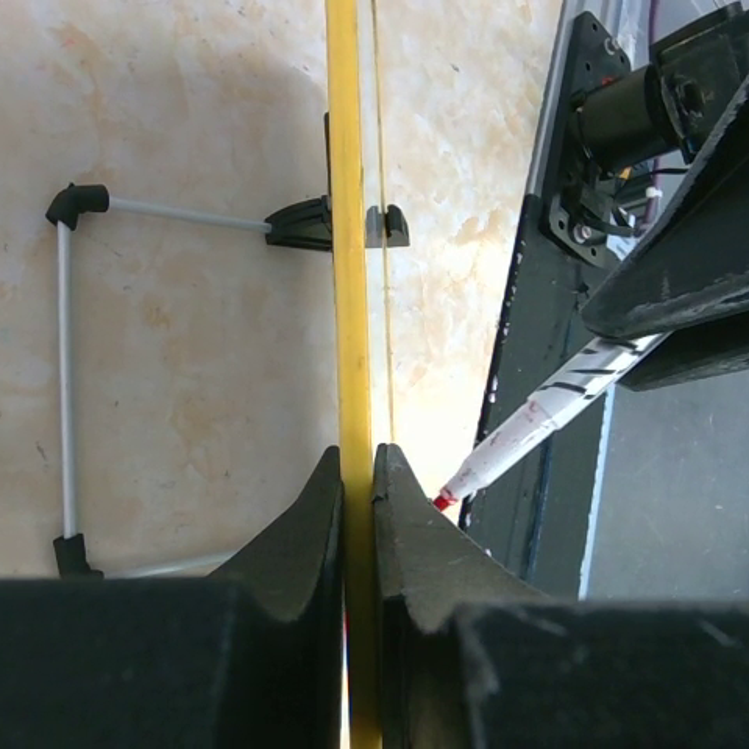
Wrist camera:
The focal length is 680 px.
How far to go forward till I'm level with the marker at pixel (x=607, y=358)?
about 0.7 inches
Which way is the marker at pixel (x=607, y=358) from the fingertips, left or right, and how far?
right: 2.1 inches
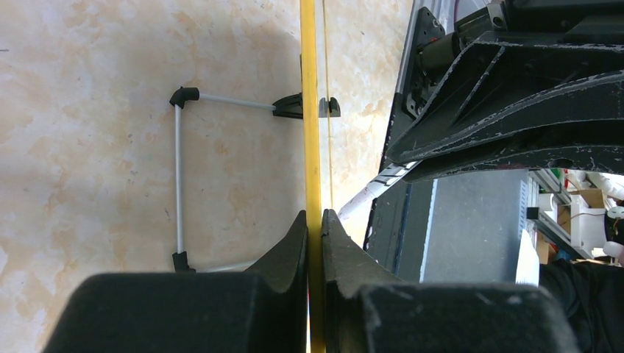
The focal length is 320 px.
How far to go forward till I'm level with the white marker at pixel (x=395, y=170)?
about 1.5 inches
Which way is the white marker at pixel (x=395, y=170) from the fingertips, left or right, and how far?
right: 1.8 inches
